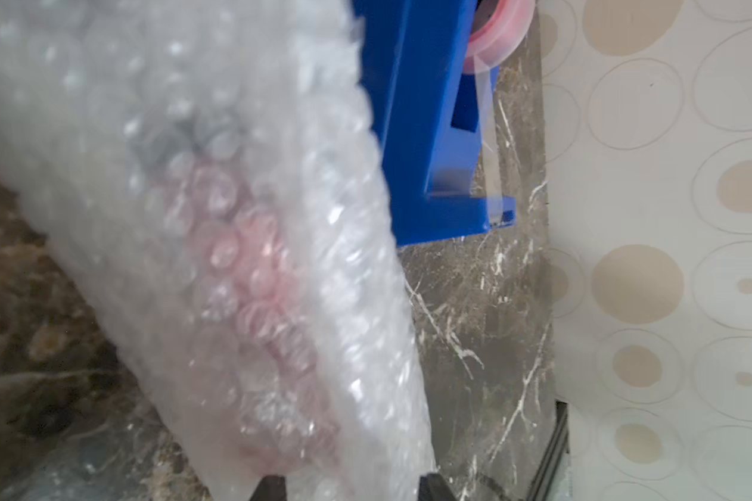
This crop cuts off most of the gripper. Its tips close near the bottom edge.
**Question:** Is the arm lined up on the pink-cored tape roll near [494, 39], give or take 4.6cm? Return JSON.
**Answer:** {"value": false}

**Question:** What is the distance between the camera and the pink-cored tape roll (cm)? Return JSON.
**Answer:** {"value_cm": 16.2}

